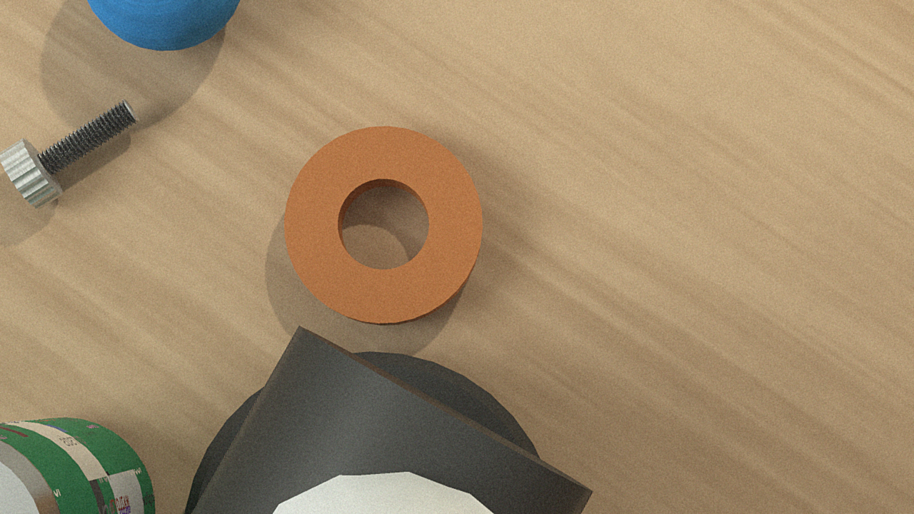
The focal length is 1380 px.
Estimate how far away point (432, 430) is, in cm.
34.8
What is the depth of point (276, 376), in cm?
37.9
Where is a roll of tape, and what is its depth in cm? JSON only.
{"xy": [360, 173], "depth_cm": 48.5}
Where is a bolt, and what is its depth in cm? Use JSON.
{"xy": [44, 165], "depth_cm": 48.8}
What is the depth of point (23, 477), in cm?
37.4
